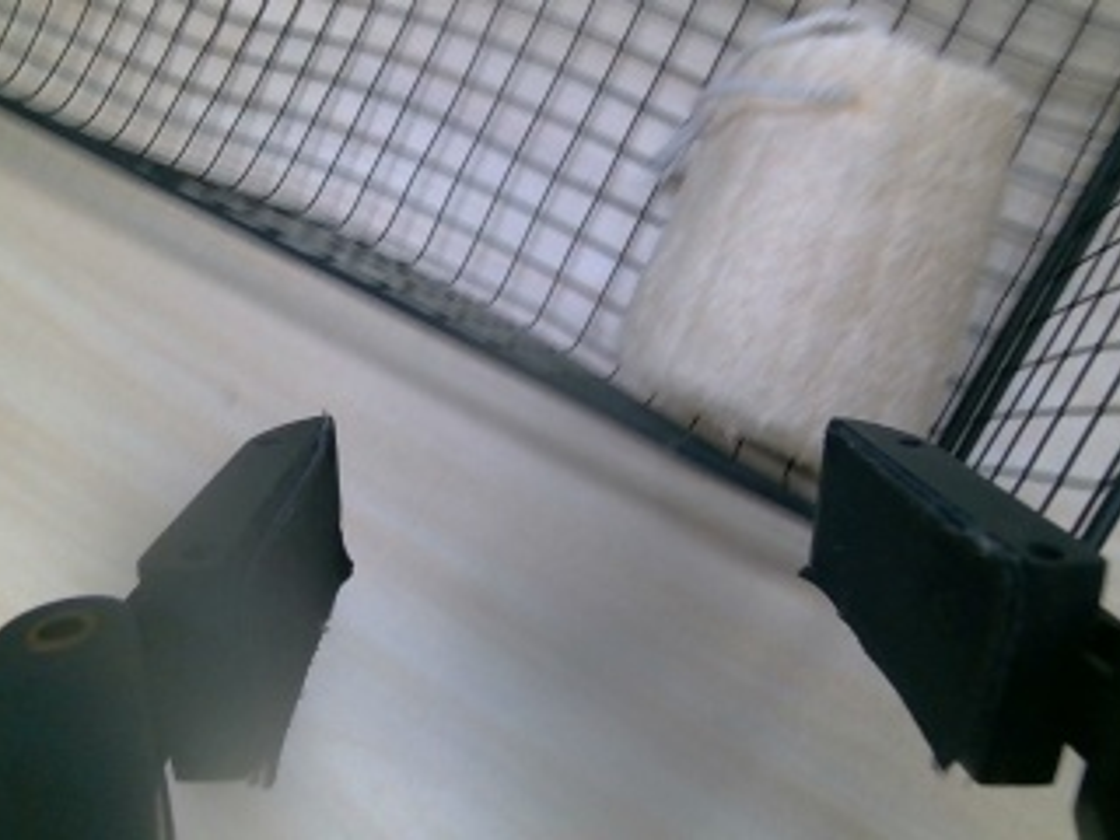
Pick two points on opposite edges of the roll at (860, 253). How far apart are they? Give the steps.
Physical size: about 5.8 cm
Edges: (673, 196), (974, 288)
Apparent size = sqrt((974 - 673)^2 + (288 - 196)^2) = 315 px
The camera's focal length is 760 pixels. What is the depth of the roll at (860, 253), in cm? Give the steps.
Depth = focal length * physical size / apparent size = 760 * 5.8 / 315 = 14.0 cm
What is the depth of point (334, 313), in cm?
23.0
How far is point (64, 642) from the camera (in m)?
0.06
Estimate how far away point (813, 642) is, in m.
0.19
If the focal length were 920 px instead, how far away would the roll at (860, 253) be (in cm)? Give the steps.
Depth = focal length * physical size / apparent size = 920 * 5.8 / 315 = 16.9 cm
